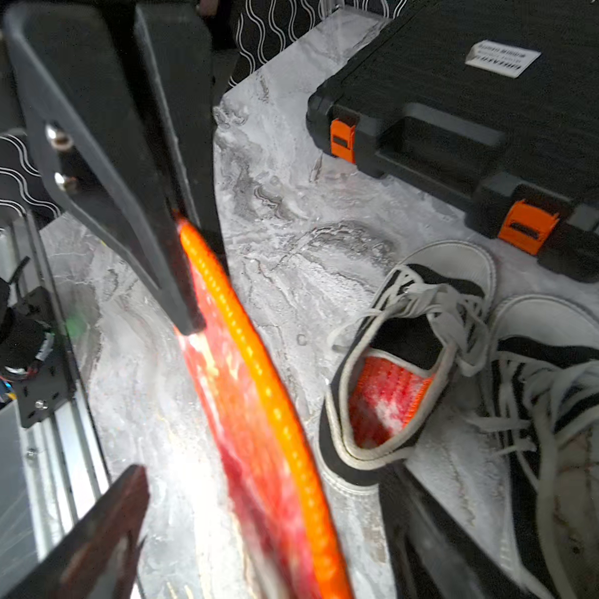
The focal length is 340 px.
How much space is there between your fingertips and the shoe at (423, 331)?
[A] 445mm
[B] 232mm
B
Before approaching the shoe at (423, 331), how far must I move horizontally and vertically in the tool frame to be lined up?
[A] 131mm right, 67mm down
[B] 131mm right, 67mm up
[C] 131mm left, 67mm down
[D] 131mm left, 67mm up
A
